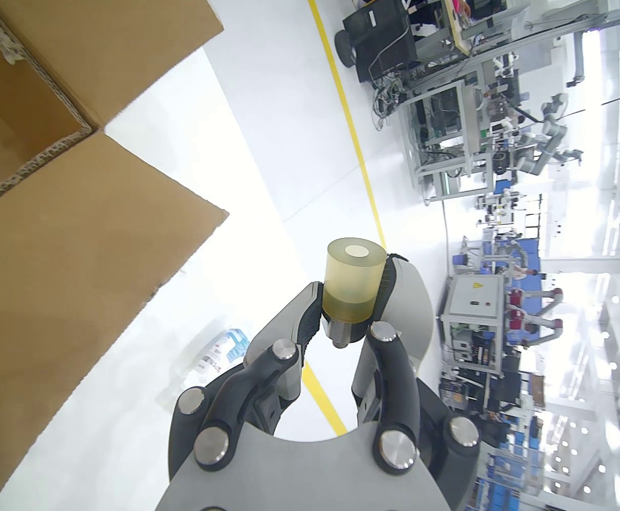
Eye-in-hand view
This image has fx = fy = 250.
Which of the yellowish cylinder at pixel (354, 283) or the surface at (214, 269) is the shorter distance from the camera? Answer in JSON.
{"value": "yellowish cylinder at pixel (354, 283)"}
Find the depth of the surface at (118, 381). I need it in inches. A rough figure will do. Answer in JSON.
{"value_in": 12}
From the camera, how far is the surface at (356, 230)? I need it in inches. A rough figure will do. Answer in JSON.
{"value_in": 83}
Roughly how far is the yellowish cylinder at pixel (354, 283) from the surface at (118, 381) in the actual scene? I need it in inches. A rough figure will do. Answer in JSON.
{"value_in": 15}
Which one is farther, camera-wise: the surface at (567, 287) or the surface at (214, 279)? Answer in JSON.
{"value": "surface at (567, 287)"}
